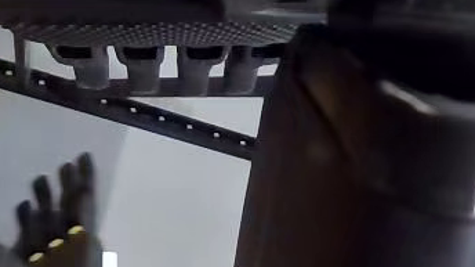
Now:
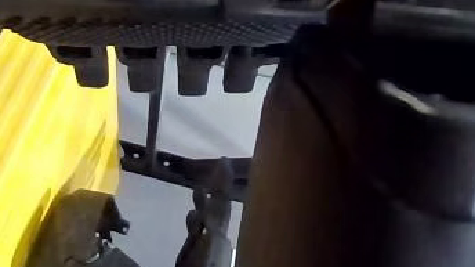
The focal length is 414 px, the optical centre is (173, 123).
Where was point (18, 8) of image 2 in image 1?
on the gripper
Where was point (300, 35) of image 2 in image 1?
on the gripper
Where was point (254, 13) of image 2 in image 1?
on the gripper
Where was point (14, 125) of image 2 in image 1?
out of view
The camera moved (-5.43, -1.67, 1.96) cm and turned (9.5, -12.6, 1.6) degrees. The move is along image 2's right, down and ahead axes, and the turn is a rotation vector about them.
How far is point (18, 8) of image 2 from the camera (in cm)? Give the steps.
In image 1: it moves with the camera, so can't triangulate
Depth by eye: about 6.2 cm
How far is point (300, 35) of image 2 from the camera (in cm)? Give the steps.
In image 1: it moves with the camera, so can't triangulate
Depth by eye: about 6.5 cm
